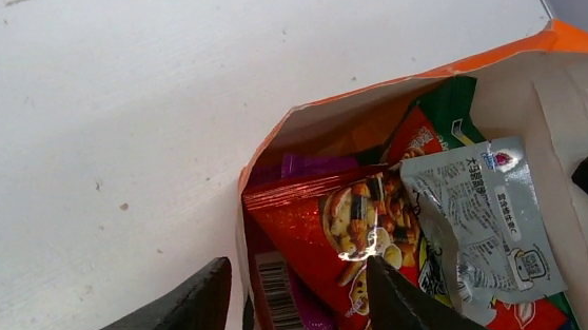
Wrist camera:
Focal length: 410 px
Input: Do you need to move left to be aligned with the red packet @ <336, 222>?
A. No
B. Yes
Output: A. No
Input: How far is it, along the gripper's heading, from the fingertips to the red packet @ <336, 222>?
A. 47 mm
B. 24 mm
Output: B. 24 mm
